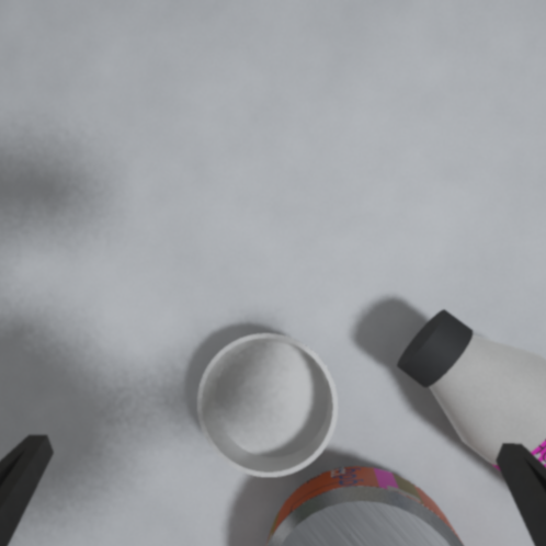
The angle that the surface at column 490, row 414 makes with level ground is 33°.
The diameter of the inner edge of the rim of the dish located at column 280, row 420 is 2 in.
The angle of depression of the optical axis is 79°.
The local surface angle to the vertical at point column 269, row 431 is 90°.
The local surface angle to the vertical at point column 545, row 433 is 83°.
